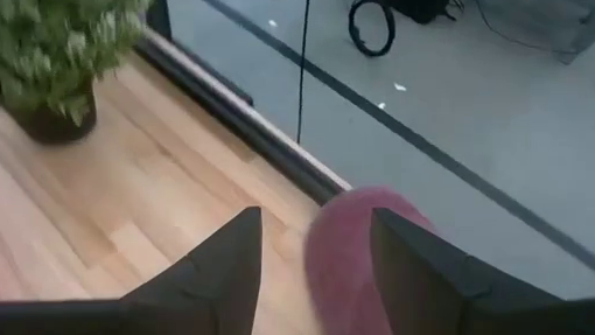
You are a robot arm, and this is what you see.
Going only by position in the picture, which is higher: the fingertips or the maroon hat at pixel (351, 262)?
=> The fingertips.
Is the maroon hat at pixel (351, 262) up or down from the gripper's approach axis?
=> down
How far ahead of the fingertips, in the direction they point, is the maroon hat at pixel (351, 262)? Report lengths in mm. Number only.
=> 163
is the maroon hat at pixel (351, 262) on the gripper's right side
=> Yes.
